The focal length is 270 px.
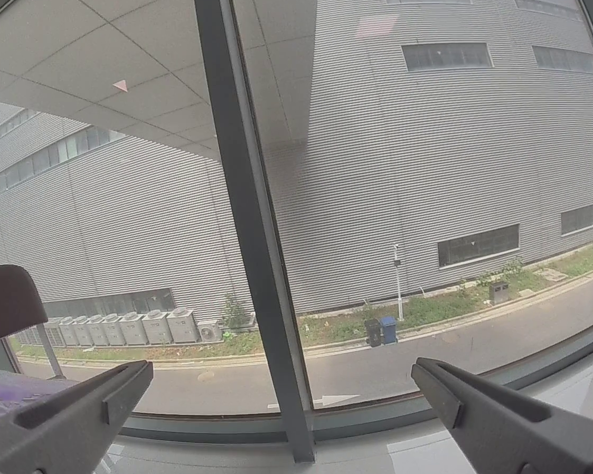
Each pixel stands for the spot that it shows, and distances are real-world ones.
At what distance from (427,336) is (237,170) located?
0.742 metres

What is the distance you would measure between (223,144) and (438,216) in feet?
1.968

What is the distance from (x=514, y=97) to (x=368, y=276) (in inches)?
28.13

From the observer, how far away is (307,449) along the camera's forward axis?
70.0 centimetres

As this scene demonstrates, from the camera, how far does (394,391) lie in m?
0.836

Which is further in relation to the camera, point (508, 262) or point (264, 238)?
point (508, 262)

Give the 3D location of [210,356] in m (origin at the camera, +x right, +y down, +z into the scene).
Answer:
(-0.282, 0.399, 0.844)

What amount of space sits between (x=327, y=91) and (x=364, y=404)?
97.9 cm

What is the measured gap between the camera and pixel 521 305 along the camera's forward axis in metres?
0.766

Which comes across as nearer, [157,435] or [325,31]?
[325,31]

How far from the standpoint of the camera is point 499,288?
29.92 inches

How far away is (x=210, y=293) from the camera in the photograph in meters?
0.803

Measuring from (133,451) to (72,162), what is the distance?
3.535 ft

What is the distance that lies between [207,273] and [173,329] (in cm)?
24.7

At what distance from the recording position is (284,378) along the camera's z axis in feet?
2.141

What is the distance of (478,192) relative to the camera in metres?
0.713

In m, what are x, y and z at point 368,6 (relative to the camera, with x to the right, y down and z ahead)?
(0.217, -0.651, 0.622)

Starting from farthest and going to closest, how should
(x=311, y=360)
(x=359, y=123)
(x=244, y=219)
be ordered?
(x=311, y=360) → (x=359, y=123) → (x=244, y=219)

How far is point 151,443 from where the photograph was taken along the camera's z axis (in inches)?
32.00

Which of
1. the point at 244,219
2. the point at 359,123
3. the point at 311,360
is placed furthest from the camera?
the point at 311,360

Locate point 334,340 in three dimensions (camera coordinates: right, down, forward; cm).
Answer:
(11.8, 31.5, 80.8)

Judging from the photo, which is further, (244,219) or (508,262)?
(508,262)

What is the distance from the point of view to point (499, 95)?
65.6 cm
